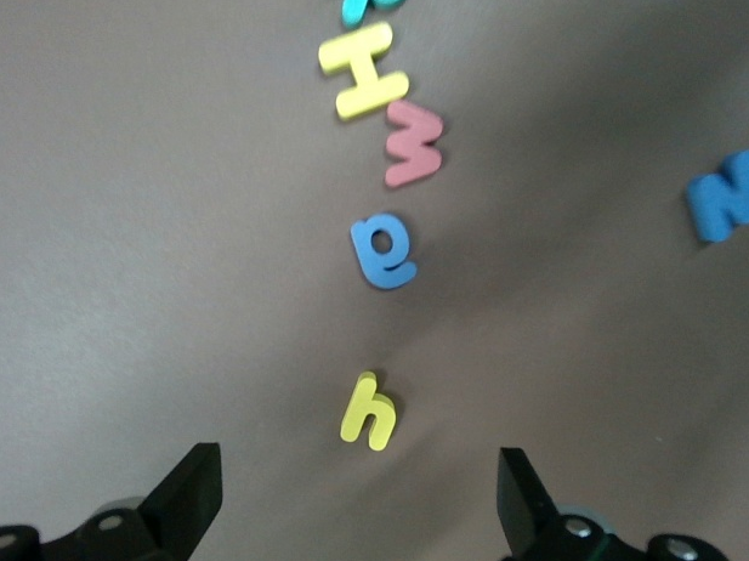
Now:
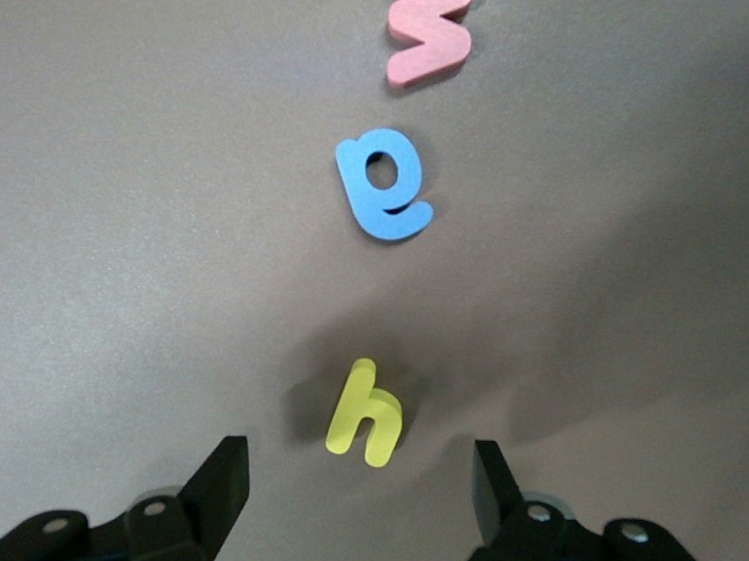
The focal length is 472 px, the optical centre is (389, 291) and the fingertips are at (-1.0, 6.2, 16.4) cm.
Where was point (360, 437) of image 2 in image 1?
[365, 428]
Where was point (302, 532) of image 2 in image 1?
[319, 505]
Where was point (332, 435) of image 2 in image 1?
[344, 428]
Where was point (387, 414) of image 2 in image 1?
[386, 411]
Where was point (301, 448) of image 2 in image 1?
[320, 439]
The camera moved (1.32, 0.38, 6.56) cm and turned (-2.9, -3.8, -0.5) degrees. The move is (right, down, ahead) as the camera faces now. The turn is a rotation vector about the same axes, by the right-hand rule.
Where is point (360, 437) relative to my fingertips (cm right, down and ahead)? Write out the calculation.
Same point in image 1: (365, 428)
Lens distortion: small
Corrected for the turn = (365, 428) rotated by (2.9, 3.8, 0.5) degrees = (395, 402)
Parallax in x = 395 − 360 = 35 px
Pixels from centre = 395 − 389 = 6 px
Depth = (focal length × move right − pixels from centre × move ahead) ÷ parallax = (472 × 1.32 − 6 × 6.56) ÷ 35 = (623.04 − 39.36) ÷ 35 = 583.68 ÷ 35 = 16.7 cm
Right of the camera = (x − centre x) × depth ÷ focal length = (360 − 389) × 16.7 ÷ 472 = -1.0 cm
Down from the camera = (y − centre y) × depth ÷ focal length = (437 − 291) × 16.7 ÷ 472 = 5.2 cm
From the fingertips = (right, down, depth) − fingertips = (-1.0, 5.2, 16.7) − (-1.0, 6.2, 16.4) = (0.0, -1.0, 0.3) cm
If I closed now, would that point be between the fingertips? maybe
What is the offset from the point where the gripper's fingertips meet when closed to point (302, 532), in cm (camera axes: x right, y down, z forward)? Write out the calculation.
Same point in image 1: (319, 505)
Lens distortion: small
Corrected for the turn = (319, 505) rotated by (2.9, 3.8, 0.5) degrees = (350, 475)
Parallax in y = 475 − 532 = -57 px
Pixels from centre = 475 − 291 = 184 px
Depth = (focal length × move down − pixels from centre × move ahead) ÷ parallax = (472 × 0.38 − 184 × 6.56) ÷ (-57) = (179.36 − 1207.04) ÷ (-57) = -1027.68 ÷ (-57) = 18.0 cm
Right of the camera = (x − centre x) × depth ÷ focal length = (302 − 389) × 18.0 ÷ 472 = -3.3 cm
Down from the camera = (y − centre y) × depth ÷ focal length = (532 − 291) × 18.0 ÷ 472 = 9.2 cm
From the fingertips = (right, down, depth) − fingertips = (-3.3, 9.2, 18.0) − (-1.0, 6.2, 16.4) = (-2.3, 3.0, 1.6) cm
If I closed now, would that point be between the fingertips? no
